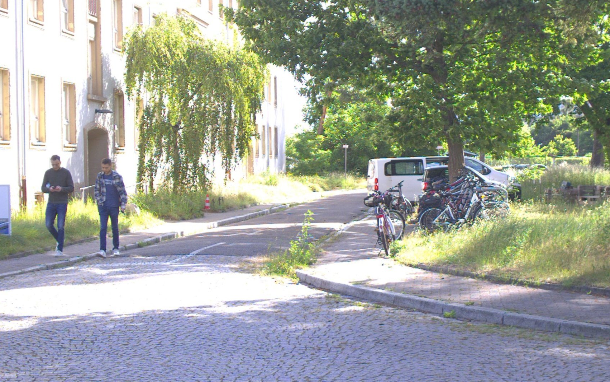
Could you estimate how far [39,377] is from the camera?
891cm

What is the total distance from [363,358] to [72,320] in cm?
384

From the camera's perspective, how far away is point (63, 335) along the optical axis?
11.2m

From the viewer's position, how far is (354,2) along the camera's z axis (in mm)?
31833

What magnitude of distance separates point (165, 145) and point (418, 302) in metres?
30.0

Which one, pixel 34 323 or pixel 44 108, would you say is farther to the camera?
pixel 44 108

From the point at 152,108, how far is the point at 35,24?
44.3ft

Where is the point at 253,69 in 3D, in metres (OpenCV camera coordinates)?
(-1.79, -4.14, 42.24)

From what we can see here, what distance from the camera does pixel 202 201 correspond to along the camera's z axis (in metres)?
38.4

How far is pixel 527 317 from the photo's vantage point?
12.2 m

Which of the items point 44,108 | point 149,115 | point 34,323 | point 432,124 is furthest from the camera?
point 149,115

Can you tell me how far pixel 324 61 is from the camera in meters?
30.5

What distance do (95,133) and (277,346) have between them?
30.0 meters

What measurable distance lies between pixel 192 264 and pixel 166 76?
23.1m

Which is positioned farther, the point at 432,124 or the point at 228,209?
the point at 228,209

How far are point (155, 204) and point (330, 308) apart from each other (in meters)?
23.3

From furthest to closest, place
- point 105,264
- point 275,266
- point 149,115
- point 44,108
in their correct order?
point 149,115 → point 44,108 → point 105,264 → point 275,266

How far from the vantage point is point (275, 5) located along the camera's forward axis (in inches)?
1232

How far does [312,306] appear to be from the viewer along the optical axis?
45.4 ft

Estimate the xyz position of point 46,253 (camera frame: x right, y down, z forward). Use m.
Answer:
(-4.90, 1.17, 23.25)

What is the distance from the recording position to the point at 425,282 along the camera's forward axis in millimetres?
15502

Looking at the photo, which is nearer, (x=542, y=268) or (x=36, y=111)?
(x=542, y=268)

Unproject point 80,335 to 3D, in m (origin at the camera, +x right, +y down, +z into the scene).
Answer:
(-2.07, 1.33, 11.32)
